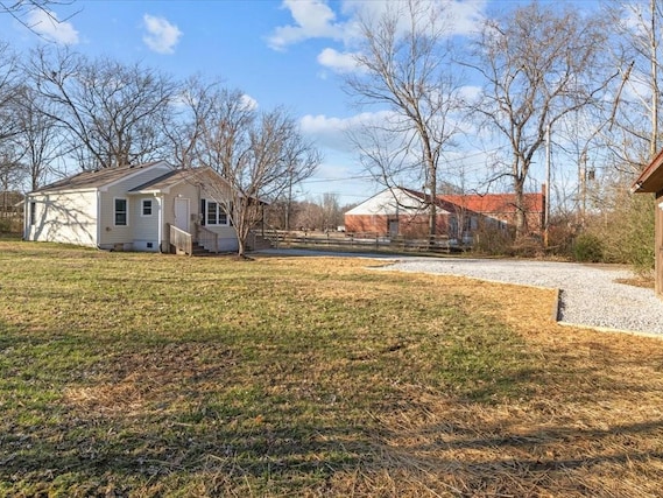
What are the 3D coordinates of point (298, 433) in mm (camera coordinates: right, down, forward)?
(-225, 1260, 3049)

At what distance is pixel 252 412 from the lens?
3349 millimetres

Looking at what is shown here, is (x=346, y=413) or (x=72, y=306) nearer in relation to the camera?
(x=346, y=413)

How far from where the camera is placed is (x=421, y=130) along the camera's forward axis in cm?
2812

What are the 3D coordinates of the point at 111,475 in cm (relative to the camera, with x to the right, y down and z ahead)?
(-124, 127, 248)

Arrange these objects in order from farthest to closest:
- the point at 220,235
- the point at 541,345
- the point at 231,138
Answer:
the point at 220,235, the point at 231,138, the point at 541,345

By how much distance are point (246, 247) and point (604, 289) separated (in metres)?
15.0

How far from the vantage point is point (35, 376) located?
3.90 m

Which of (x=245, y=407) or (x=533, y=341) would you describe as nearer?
(x=245, y=407)

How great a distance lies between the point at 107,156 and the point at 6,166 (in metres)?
8.49

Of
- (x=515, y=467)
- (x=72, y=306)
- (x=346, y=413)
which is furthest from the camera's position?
(x=72, y=306)

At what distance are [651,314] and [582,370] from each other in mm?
3867

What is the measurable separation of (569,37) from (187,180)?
66.2ft

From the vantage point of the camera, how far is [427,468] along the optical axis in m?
2.67

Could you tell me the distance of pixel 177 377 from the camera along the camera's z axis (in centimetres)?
401

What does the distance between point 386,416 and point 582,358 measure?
9.39 feet

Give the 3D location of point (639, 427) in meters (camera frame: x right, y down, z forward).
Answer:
(2.23, 1.29, 3.28)

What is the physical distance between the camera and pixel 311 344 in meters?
5.14

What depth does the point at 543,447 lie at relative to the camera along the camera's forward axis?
297 centimetres

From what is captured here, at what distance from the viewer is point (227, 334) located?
5400 millimetres

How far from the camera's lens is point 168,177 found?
766 inches

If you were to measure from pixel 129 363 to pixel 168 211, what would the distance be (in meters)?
15.1

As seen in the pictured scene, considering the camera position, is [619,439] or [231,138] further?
[231,138]
